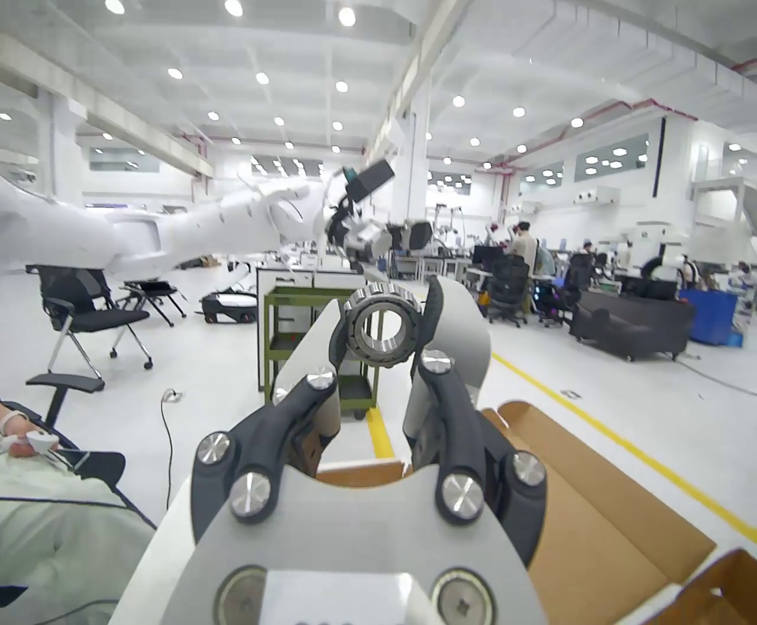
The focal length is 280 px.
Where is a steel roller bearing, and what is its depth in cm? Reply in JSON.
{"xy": [377, 296], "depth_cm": 13.0}
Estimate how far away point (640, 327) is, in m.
2.392
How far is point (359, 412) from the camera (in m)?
1.639
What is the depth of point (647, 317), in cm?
237.3
